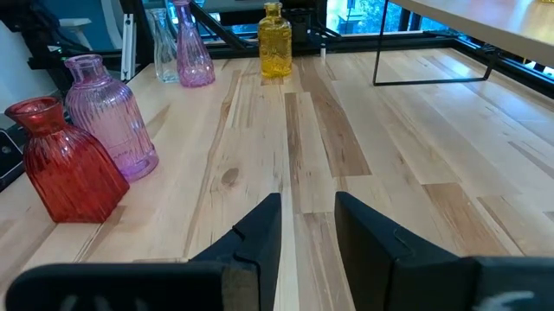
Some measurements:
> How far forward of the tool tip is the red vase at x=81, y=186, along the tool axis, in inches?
5.0
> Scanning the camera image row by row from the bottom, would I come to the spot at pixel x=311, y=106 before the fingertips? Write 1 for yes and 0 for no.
0
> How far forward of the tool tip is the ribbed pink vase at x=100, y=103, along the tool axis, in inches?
6.7
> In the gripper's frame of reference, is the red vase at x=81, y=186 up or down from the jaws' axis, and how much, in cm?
5.5 down
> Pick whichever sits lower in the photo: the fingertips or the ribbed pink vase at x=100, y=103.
the fingertips
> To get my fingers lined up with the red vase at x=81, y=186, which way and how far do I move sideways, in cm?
18.8 left
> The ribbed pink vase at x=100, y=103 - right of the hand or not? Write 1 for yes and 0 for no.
0
